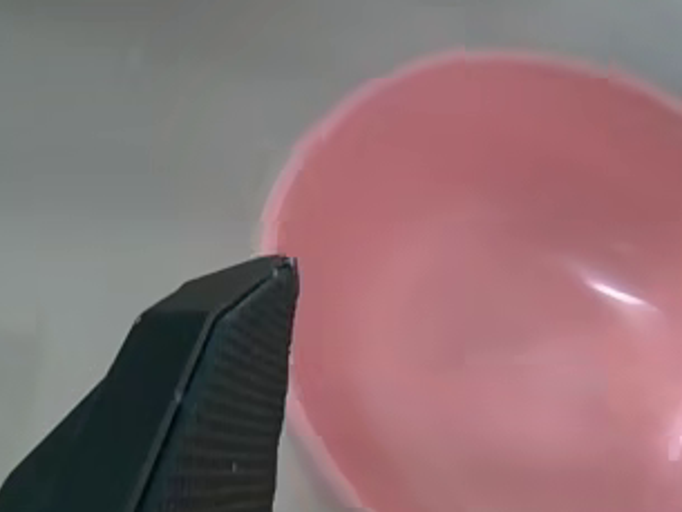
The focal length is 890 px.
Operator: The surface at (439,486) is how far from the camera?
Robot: That's 20.3 centimetres.
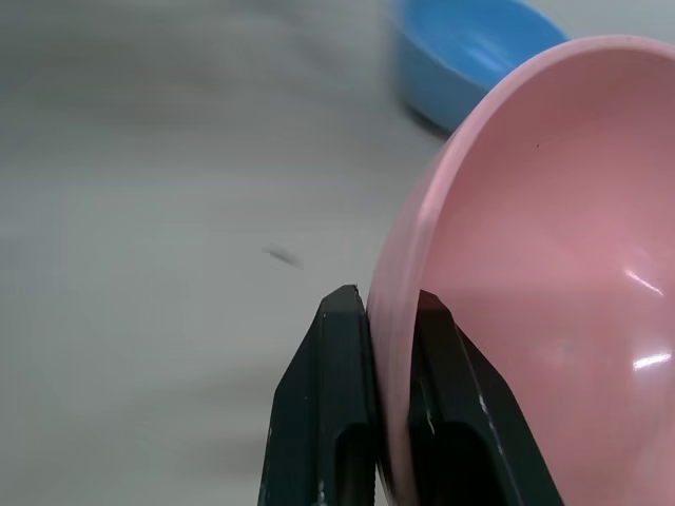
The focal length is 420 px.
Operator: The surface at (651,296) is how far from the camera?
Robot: That's 13.8 centimetres.
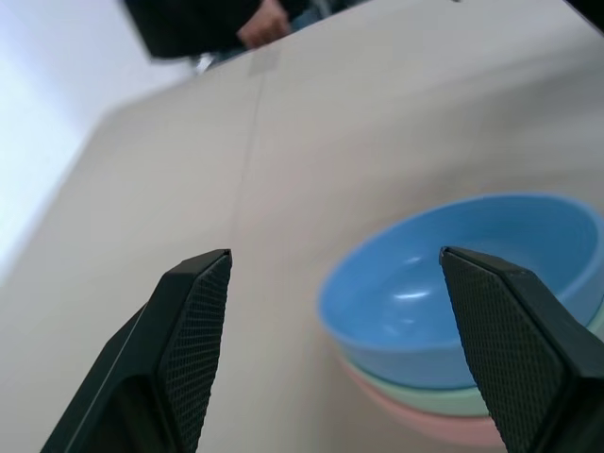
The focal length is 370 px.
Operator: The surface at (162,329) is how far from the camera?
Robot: That's 6.4 centimetres.
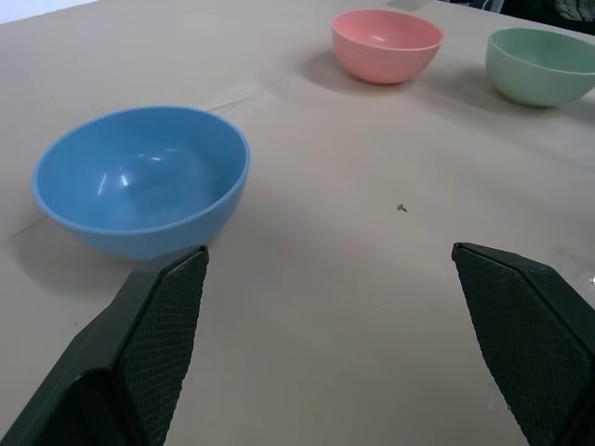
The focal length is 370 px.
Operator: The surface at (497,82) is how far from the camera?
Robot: That's 41.7 centimetres.
